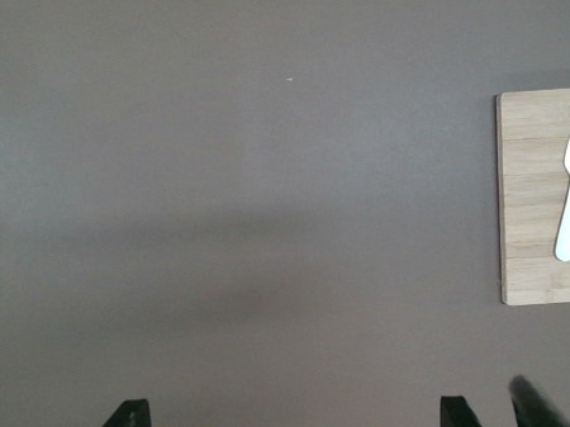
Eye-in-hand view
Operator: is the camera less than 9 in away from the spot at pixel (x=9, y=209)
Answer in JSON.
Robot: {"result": false}
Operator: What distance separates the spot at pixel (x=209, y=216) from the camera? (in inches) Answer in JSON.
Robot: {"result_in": 22.3}
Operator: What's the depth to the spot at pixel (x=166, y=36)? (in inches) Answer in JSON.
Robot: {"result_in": 21.9}
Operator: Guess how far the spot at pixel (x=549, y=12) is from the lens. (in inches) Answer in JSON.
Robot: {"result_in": 20.3}
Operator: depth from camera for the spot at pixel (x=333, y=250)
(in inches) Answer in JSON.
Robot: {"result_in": 21.9}
